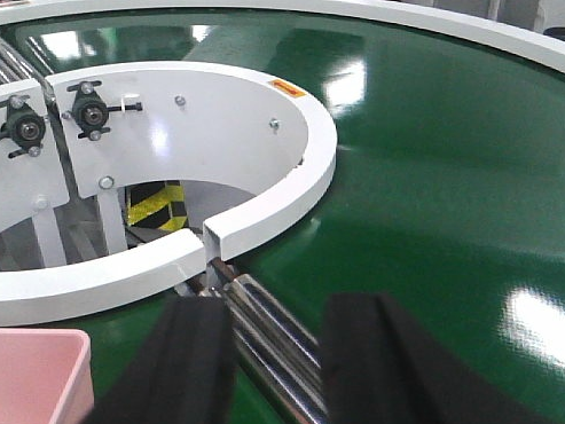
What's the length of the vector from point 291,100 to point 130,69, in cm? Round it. Approximately 31 cm.
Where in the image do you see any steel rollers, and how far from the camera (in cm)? 277,345, 52 cm
